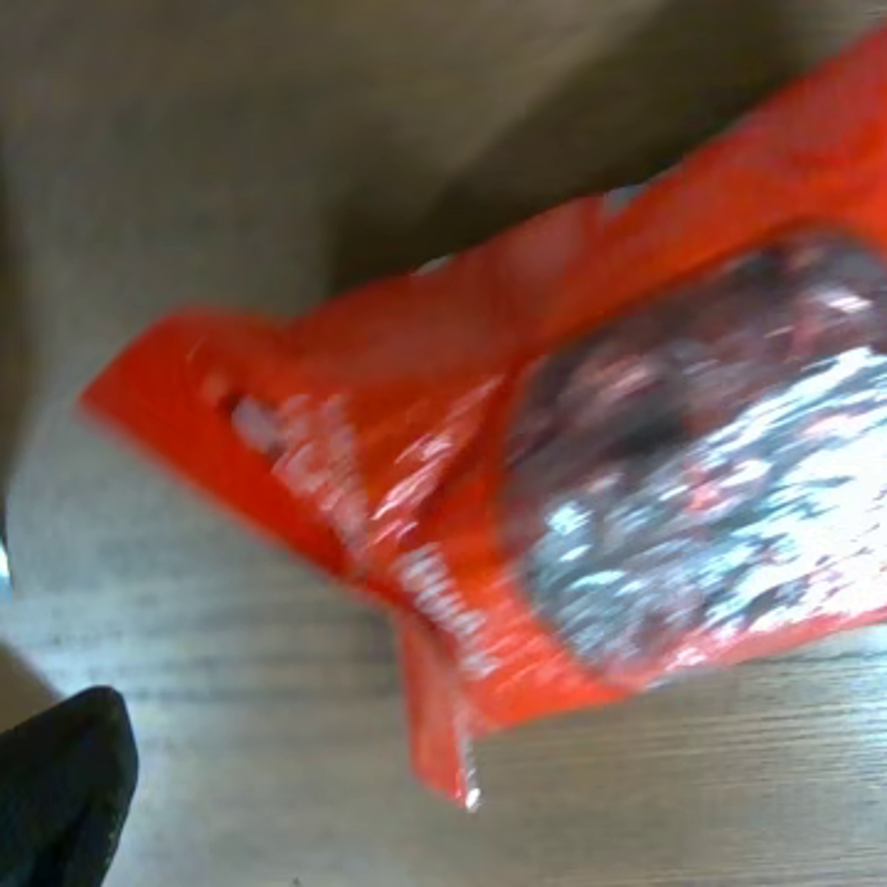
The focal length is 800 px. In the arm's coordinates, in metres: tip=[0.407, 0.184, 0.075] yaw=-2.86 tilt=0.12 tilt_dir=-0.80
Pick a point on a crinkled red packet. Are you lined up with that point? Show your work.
Crinkled red packet: at (636, 442)
Going straight down, the gripper lands at: (532, 567)
Offset right in the image ≈ 0.017 m
Offset up in the image ≈ 0.022 m
Image right, in the arm's axes = (cos(yaw), sin(yaw)) = (cos(-2.86), sin(-2.86)) = (-0.961, -0.278)
Image up, in the arm's axes = (-sin(yaw), cos(yaw)) = (0.278, -0.961)
Move = offset right × image right + offset up × image up = 0.017 × (-0.961, -0.278) + 0.022 × (0.278, -0.961) = (-0.010, -0.026) m
Target = tip + move = (0.407, 0.184) + (-0.010, -0.026) = (0.397, 0.158) m
Length of the move = √((-0.010)² + (-0.026)²) = 0.028 m
Lined up (within 0.02 m)? 0.028 ≥ 0.02, so no
